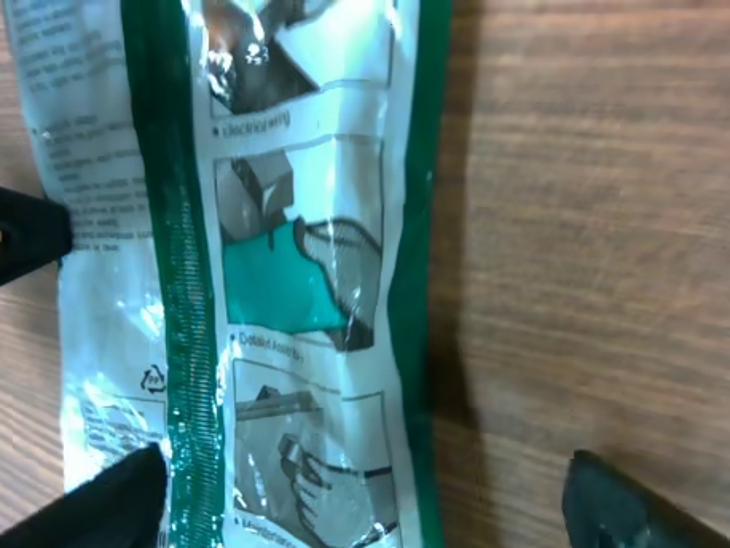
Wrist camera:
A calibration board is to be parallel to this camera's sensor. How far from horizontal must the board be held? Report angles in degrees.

29°.

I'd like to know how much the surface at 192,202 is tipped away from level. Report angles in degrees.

16°.

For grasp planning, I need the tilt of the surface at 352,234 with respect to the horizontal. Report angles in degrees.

37°.

